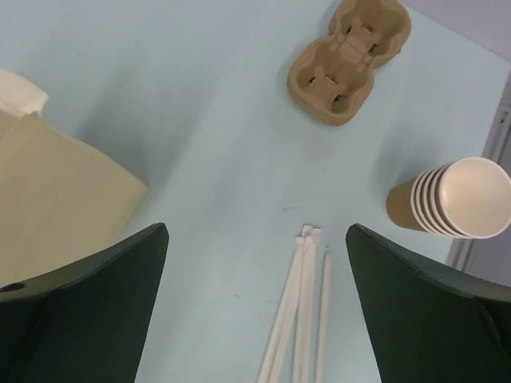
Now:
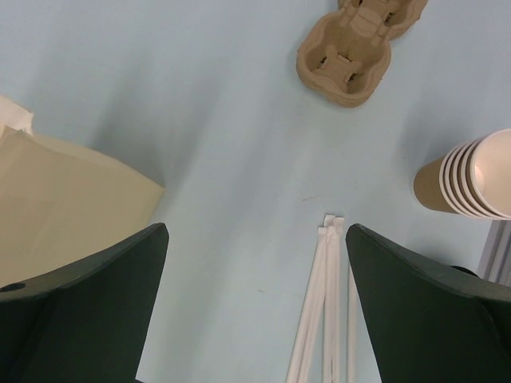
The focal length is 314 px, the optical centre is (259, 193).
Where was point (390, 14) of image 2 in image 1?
[374, 45]
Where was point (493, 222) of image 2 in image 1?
[454, 240]
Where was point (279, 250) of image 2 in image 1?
[257, 256]
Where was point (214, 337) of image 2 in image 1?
[186, 340]
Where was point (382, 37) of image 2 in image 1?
[367, 64]
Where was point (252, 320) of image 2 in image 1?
[226, 324]
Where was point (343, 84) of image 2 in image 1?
[329, 104]
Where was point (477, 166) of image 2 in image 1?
[444, 188]
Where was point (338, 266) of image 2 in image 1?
[312, 275]
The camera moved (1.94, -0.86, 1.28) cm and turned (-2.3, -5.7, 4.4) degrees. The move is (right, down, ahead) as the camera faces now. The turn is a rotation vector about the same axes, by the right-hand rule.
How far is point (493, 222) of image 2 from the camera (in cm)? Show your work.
Same point in image 1: (454, 240)
Lens distortion: small
With the camera's turn undone = (454, 240) rotated by (2.3, 5.7, -4.4) degrees = (502, 213)
Parallax in x = 502 - 493 = 9 px, too small to triangulate
Depth by eye ≈ 43.1 cm
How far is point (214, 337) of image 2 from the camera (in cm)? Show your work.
Same point in image 1: (186, 340)
Lens distortion: small
With the camera's turn undone = (186, 340) rotated by (2.3, 5.7, -4.4) degrees = (230, 327)
Parallax in x = 230 - 214 = 16 px
Pixels from centre = 230 - 259 = -29 px
Depth = (focal length · move right - pixels from centre · move ahead) / parallax = (314 · 1.94 - (-29) · 1.28) / 16 = (609.16 - (-37.12)) / 16 = 646.28 / 16 = 40.4 cm
